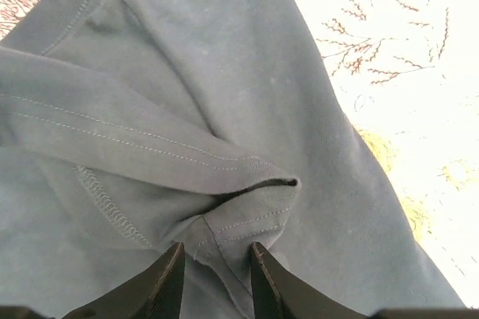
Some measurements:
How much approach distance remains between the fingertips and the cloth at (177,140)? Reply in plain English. For the fingertips to be even with the cloth at (177,140), the arm must advance 4.2 cm.
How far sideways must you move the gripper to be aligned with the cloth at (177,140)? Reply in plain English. The left/right gap between the gripper fingers and the cloth at (177,140) measures 1.8 cm left.
